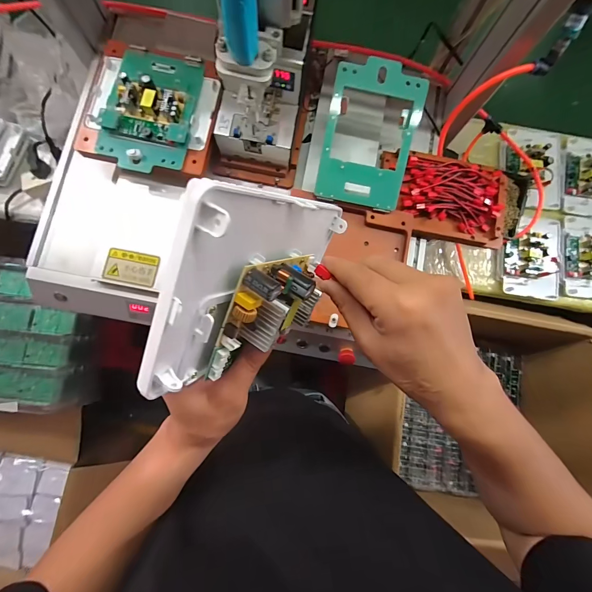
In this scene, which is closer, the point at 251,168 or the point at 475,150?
the point at 251,168

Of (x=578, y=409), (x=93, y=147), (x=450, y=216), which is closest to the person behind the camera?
(x=93, y=147)

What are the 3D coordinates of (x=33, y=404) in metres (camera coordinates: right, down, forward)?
(-0.633, 0.261, 0.754)

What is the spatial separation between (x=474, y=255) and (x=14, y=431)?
1.484m

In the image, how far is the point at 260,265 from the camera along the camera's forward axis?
0.200 m

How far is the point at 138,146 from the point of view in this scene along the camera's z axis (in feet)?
1.577

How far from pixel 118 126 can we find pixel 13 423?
3.517 feet

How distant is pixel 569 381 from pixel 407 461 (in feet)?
1.318

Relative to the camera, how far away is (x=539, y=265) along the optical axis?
2.201 ft

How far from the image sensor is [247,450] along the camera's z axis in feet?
1.051

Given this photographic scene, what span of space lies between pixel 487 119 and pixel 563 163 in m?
0.274

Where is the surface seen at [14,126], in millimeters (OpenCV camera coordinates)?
(-589, -356, 657)

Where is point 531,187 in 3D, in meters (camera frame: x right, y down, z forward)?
(0.516, -0.238, 0.687)

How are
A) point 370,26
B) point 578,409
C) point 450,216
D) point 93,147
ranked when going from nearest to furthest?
point 93,147, point 450,216, point 578,409, point 370,26

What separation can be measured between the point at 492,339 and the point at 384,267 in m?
0.819

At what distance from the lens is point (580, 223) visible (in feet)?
2.319

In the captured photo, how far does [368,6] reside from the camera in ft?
2.726

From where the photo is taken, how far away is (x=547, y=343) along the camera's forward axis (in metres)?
0.737

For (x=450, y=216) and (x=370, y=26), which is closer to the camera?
(x=450, y=216)

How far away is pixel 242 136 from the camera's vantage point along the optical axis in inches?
19.16

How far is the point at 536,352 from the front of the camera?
765 mm

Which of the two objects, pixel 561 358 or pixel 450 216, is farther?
pixel 561 358

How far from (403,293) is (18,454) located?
1.472m
